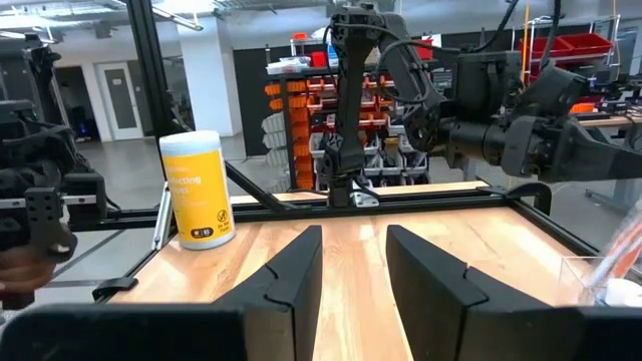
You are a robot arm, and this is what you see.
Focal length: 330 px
point x=429, y=237 or point x=640, y=261 in front = point x=640, y=261
point x=168, y=18 or point x=329, y=297 in front = point x=329, y=297
point x=358, y=93 or point x=94, y=76 in front = point x=358, y=93
distance camera to point x=308, y=76 (centimetres) = 240.5
point x=329, y=297 → point x=308, y=76 length (centimetres) = 217.2
